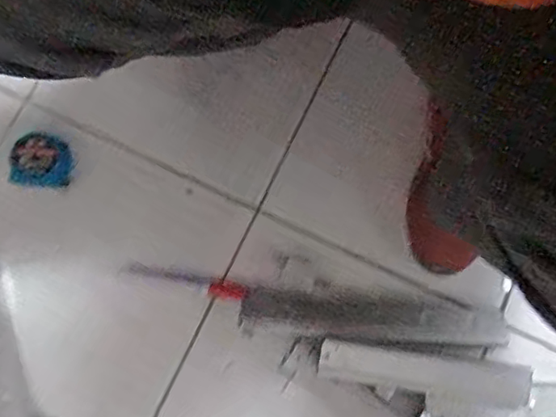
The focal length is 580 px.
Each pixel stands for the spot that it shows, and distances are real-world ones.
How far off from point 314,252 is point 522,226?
31.2cm

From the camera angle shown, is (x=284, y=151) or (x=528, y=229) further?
(x=284, y=151)

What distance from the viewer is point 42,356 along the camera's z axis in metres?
0.639

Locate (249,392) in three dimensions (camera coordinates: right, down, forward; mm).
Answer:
(-31, 197, 628)

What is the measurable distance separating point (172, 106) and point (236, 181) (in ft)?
0.373

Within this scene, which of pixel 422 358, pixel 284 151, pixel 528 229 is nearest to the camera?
pixel 528 229

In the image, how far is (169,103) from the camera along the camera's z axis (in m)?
0.684

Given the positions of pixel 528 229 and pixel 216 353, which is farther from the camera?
pixel 216 353

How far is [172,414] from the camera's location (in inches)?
24.75

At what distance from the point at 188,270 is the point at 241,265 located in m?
0.060

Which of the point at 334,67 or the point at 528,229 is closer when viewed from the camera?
the point at 528,229

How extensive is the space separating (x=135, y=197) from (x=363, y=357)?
310 millimetres

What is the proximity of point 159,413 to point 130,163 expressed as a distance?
0.908 ft

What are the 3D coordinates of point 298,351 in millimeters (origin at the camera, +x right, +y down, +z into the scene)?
(22, 154, 626)

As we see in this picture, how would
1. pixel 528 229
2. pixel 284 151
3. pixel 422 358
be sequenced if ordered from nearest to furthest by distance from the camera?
1. pixel 528 229
2. pixel 422 358
3. pixel 284 151

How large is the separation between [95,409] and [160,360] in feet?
0.267

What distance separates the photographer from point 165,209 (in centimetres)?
67.7

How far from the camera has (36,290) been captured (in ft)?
2.140

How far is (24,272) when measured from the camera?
2.143ft

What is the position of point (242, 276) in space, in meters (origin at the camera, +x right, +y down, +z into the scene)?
(-0.039, 0.076, 0.653)

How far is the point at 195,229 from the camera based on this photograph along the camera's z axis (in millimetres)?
674

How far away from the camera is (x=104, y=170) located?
2.210 feet

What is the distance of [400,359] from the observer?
2.025 feet
